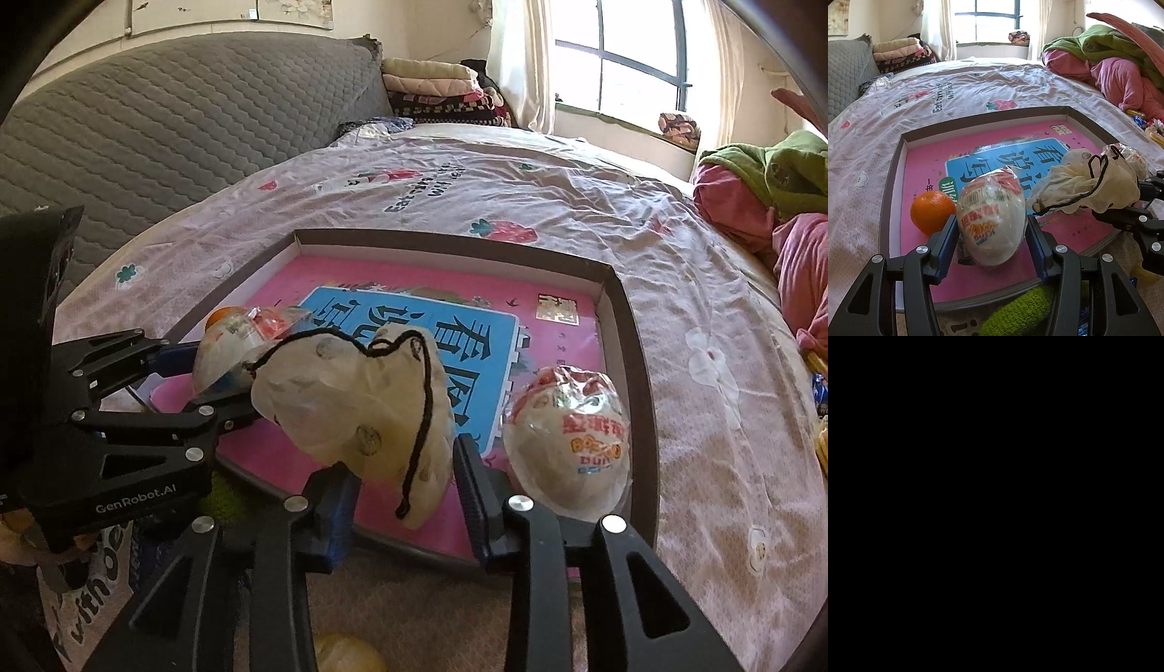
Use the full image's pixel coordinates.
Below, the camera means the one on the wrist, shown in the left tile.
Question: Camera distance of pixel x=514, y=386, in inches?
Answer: Somewhere near 6.7 in.

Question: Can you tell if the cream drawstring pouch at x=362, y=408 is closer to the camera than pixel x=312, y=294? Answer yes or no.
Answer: Yes.

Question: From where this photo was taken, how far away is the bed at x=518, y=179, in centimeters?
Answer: 46.4 cm.

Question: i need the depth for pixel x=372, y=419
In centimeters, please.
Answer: Roughly 10.2 cm from the viewpoint.

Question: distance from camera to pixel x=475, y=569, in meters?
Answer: Looks like 0.085 m.

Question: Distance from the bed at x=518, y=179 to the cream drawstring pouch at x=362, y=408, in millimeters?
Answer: I'd say 530 mm.

